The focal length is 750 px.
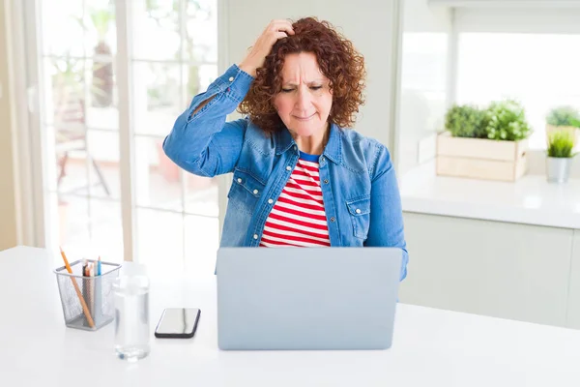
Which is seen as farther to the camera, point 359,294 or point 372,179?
point 372,179

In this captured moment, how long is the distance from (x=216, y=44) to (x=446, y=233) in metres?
1.36

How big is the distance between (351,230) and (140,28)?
207 centimetres

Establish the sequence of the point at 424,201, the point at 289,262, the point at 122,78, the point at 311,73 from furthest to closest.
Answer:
1. the point at 122,78
2. the point at 424,201
3. the point at 311,73
4. the point at 289,262

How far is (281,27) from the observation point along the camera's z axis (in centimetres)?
180

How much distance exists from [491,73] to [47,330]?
2.44 metres

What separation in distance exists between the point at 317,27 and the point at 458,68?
1.73 metres

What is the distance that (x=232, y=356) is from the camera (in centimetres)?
146

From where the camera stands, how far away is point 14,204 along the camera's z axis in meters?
3.92

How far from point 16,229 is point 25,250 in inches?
77.5

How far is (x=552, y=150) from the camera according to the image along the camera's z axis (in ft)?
10.3

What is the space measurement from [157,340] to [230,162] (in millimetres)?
589

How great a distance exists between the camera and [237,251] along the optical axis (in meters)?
1.43

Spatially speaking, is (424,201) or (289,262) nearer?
(289,262)

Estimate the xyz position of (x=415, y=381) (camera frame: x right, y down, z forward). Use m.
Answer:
(0.23, 0.34, 1.38)

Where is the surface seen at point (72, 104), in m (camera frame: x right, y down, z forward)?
(-1.11, -0.46, 3.86)

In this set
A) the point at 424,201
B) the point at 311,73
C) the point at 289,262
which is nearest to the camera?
the point at 289,262

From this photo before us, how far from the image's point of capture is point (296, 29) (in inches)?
73.4

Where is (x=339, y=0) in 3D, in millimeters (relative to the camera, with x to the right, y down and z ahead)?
(197, -761, 2977)

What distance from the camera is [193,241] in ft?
11.9

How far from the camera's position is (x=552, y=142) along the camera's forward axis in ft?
10.3

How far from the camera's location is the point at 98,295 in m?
1.61

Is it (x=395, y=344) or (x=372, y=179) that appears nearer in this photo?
(x=395, y=344)
